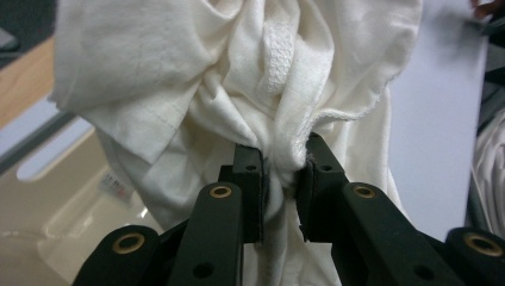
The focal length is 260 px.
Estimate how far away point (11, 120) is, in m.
0.301
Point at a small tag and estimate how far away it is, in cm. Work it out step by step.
Pixel: (111, 185)
Edges: (101, 179), (131, 194)
Span in the image = √((131 - 101)² + (194 - 179)²) = 34 px
Actual span ≈ 3.6 cm
Distance = focal length · actual span / span in the image = 260 · 3.6 / 34 = 27.5 cm
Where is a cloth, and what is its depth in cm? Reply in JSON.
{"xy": [199, 75], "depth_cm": 10.0}
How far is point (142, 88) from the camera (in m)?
0.091
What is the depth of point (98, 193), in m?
0.261
